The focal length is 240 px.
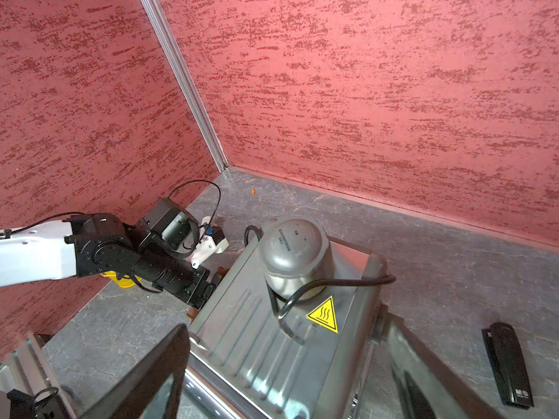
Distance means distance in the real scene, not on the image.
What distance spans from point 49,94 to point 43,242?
1.470 feet

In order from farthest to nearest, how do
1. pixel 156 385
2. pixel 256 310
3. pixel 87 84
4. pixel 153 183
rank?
pixel 153 183 > pixel 87 84 > pixel 256 310 > pixel 156 385

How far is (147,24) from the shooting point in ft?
2.181

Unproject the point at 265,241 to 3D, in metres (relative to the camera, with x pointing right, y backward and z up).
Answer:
(-0.014, -0.239, -0.030)

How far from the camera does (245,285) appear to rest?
10.49 inches

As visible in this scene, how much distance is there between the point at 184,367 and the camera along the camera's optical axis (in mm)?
97

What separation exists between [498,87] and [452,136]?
0.101 m

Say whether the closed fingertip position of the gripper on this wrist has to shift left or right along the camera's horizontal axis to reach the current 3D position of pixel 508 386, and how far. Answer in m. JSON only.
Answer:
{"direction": "right", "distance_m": 0.332}

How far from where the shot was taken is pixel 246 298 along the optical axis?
256mm

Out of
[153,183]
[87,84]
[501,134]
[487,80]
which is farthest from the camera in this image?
[153,183]

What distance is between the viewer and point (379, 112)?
508 mm

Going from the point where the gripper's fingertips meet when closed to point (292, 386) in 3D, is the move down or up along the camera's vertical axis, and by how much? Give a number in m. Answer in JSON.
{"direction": "down", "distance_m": 0.088}

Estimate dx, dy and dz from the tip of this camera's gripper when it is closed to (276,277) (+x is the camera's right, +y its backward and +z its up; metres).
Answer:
(-0.006, -0.127, -0.011)

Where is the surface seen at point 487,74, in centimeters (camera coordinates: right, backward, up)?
(34.1, -37.2, 20.6)

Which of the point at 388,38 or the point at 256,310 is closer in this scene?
the point at 256,310

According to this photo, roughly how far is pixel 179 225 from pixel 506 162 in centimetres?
61.6

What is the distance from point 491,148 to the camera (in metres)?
0.439

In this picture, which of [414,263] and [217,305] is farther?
[414,263]

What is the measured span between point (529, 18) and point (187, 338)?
0.527 m

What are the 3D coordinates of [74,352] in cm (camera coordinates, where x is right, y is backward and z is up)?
(-48.2, -57.1, -31.5)

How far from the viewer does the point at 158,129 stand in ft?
2.513

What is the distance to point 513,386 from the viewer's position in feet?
1.102

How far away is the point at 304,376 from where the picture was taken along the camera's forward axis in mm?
201

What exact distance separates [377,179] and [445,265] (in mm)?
248

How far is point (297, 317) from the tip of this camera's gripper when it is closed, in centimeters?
14.6

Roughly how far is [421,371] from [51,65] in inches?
31.76

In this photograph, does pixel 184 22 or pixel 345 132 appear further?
pixel 184 22
